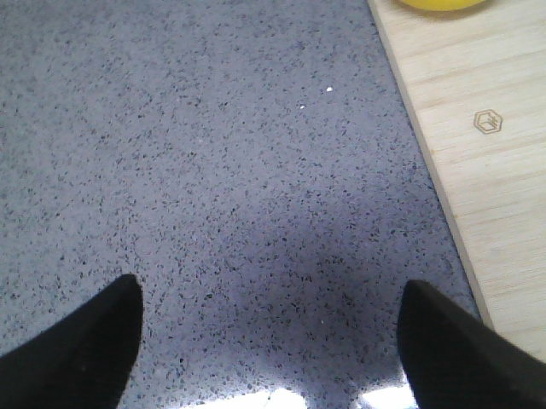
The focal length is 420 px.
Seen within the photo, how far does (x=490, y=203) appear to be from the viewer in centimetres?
25.1

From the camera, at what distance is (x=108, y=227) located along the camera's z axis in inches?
11.66

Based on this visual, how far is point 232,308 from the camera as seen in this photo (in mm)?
269

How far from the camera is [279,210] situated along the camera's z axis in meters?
0.285

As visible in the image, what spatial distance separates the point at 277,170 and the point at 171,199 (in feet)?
0.254

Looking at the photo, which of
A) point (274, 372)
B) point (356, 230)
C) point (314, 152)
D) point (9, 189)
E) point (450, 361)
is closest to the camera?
point (450, 361)

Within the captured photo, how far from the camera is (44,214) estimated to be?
1.002 ft

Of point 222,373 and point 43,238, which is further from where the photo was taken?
point 43,238

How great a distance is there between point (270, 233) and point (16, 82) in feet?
0.806

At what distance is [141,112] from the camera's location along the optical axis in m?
0.322

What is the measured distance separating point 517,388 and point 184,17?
1.126ft

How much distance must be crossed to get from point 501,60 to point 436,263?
13.9 cm

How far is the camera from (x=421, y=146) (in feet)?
0.915

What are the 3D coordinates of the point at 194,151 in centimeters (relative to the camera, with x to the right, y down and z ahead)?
(-5.7, -2.6, 30.6)

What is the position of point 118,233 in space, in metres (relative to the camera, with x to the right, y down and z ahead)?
(-0.108, 0.032, 0.294)

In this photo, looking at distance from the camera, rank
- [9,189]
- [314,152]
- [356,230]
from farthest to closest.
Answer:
[9,189] → [314,152] → [356,230]

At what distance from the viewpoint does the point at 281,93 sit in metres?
0.312

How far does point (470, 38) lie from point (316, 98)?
0.109 m

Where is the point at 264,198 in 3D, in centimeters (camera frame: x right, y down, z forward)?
(-0.6, 0.8, 28.8)

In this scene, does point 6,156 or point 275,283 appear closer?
point 275,283

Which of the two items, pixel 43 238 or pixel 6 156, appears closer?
pixel 43 238

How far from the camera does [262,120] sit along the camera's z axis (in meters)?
0.307

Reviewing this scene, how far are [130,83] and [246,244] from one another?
16.0cm
